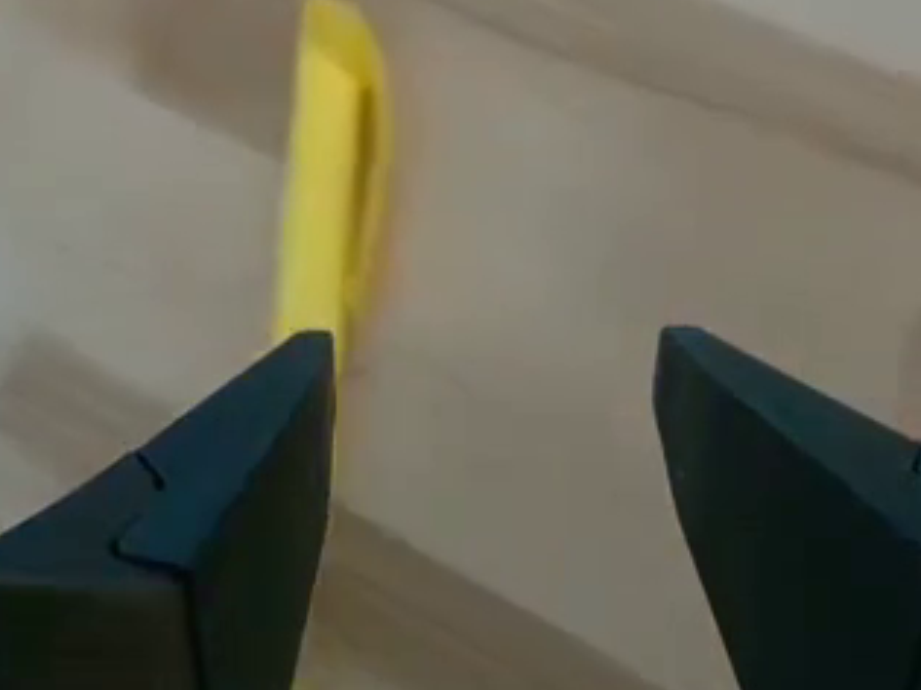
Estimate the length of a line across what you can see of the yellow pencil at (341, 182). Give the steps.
True size ≈ 1.6 cm
Edge pixels: (288, 177), (384, 186)
Apparent size = √((384 − 288)² + (186 − 177)²) = 96 px
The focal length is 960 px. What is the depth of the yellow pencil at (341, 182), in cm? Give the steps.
Depth = focal length × true size / apparent size = 960 × 1.6 / 96 = 16.0 cm
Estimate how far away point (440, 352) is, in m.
0.152
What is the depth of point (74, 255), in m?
0.166
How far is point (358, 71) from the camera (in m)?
0.156
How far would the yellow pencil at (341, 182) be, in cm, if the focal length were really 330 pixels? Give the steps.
Depth = focal length × true size / apparent size = 330 × 1.6 / 96 = 5.5 cm
